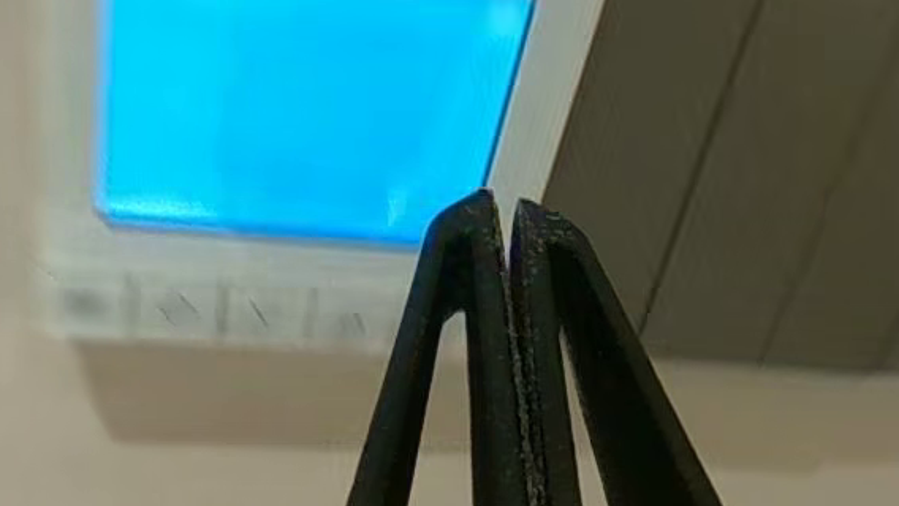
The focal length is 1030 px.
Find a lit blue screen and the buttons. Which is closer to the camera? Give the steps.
Lit blue screen: pixel (309, 86), depth: about 16.5 cm
Buttons: pixel (203, 307), depth: about 18.6 cm
Compare the depths: 16.5 < 18.6
Answer: lit blue screen
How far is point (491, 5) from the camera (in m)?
0.161
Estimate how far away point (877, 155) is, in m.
0.192
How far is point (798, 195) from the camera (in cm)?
19.4
